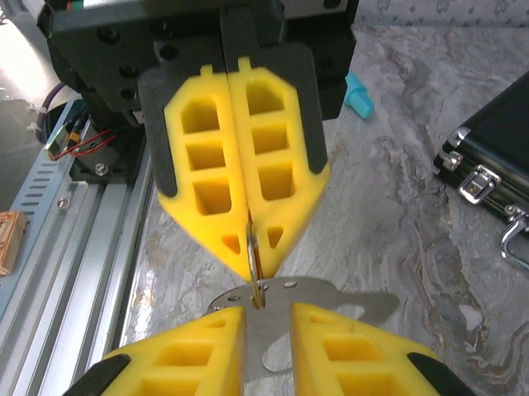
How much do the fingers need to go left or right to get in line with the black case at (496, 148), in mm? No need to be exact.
Roughly 222 mm right.
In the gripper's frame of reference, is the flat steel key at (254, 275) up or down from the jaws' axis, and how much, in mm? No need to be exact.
A correction of 13 mm up.
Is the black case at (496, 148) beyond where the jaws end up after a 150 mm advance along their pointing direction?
Yes.
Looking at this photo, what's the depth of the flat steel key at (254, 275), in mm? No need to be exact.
91 mm from the camera.
